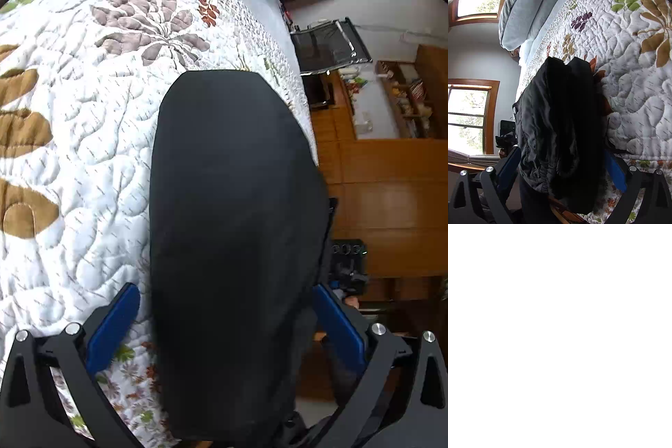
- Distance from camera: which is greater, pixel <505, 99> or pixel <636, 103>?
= pixel <505, 99>
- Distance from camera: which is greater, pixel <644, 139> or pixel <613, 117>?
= pixel <613, 117>
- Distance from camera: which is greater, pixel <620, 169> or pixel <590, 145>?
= pixel <590, 145>
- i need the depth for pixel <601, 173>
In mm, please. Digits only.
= 114
